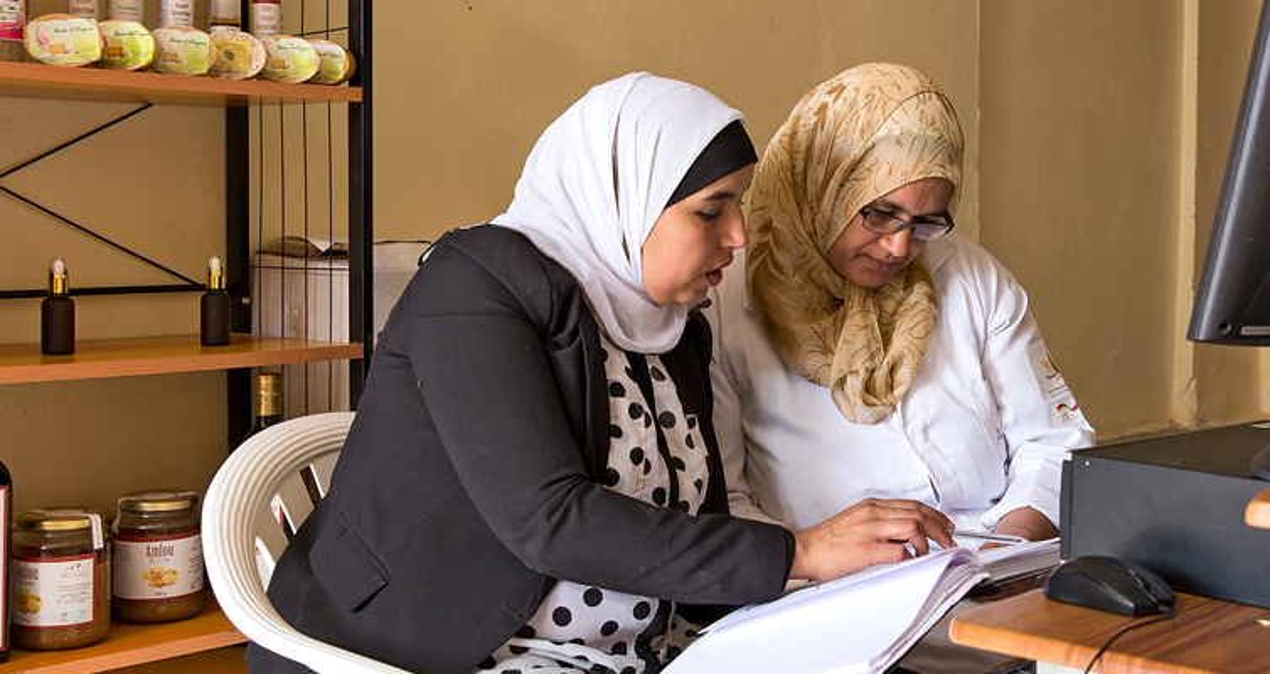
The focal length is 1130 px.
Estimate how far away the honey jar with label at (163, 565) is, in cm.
172.7
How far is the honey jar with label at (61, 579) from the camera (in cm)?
160.1
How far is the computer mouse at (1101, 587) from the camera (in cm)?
87.7
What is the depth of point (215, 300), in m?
1.821
